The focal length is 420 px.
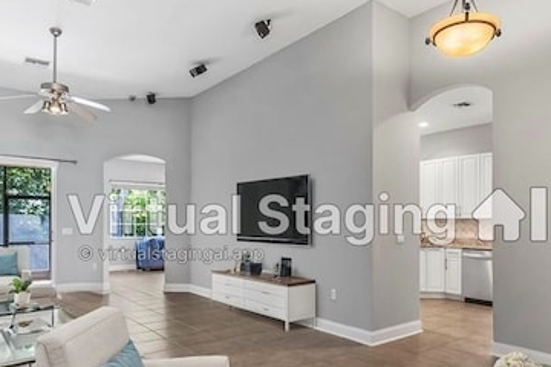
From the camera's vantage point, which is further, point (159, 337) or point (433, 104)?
point (433, 104)

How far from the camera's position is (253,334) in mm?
4672

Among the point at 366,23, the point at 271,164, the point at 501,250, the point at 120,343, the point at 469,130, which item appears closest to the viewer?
the point at 120,343

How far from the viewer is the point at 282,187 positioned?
217 inches

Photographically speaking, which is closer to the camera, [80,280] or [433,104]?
[433,104]

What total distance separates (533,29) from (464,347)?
10.1ft

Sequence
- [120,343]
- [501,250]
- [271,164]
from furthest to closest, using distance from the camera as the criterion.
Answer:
[271,164] > [501,250] > [120,343]

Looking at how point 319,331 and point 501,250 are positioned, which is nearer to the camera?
point 501,250

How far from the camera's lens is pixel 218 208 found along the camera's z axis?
7.28 m

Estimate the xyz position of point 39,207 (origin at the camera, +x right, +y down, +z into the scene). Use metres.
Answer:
(-4.21, 0.47, 7.94)

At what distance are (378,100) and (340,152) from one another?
71cm

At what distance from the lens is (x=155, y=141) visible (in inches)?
331

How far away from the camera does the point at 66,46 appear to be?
19.4 feet

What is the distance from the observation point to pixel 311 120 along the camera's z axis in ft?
17.2

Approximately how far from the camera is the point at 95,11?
496 cm

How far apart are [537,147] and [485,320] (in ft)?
8.59

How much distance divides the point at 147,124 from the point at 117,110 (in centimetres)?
58

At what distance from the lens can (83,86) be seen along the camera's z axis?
7.62m

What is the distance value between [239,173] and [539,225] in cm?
429

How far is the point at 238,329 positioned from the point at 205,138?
12.8 ft

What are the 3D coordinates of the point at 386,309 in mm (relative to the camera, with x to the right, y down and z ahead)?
(1219, 1379, 4352)

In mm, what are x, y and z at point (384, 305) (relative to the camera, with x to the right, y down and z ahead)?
(1200, 1326, 4347)

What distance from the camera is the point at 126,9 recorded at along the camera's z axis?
4903mm
